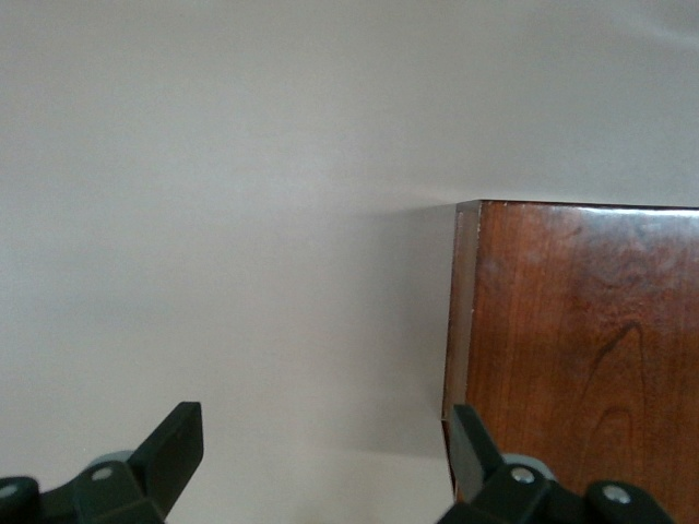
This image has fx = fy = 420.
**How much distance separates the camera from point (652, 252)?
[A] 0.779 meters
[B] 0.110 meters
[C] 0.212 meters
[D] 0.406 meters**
D

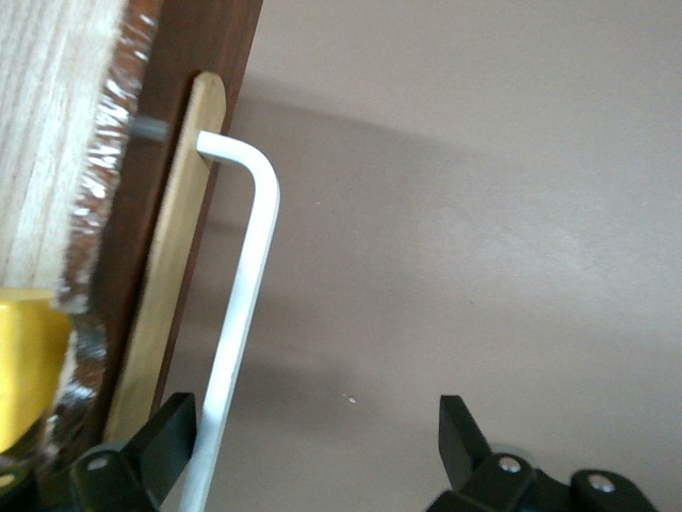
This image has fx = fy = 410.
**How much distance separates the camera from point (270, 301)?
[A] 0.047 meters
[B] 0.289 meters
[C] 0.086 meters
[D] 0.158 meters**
B

